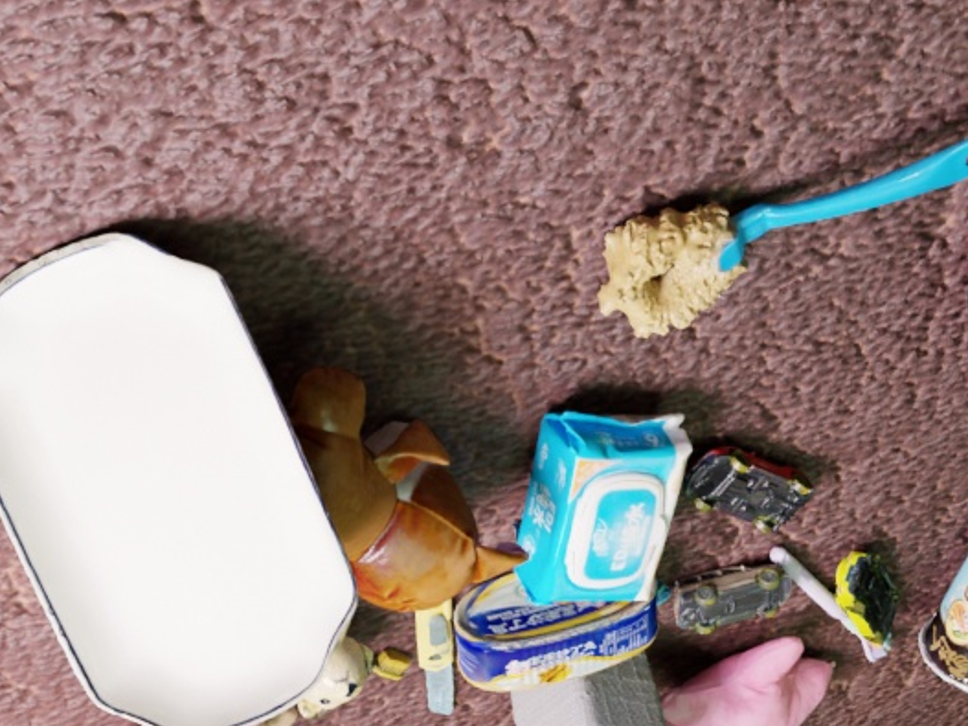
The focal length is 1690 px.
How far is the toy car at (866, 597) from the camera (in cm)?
132.3
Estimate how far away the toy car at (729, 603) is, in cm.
126.4
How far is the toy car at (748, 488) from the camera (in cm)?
117.7
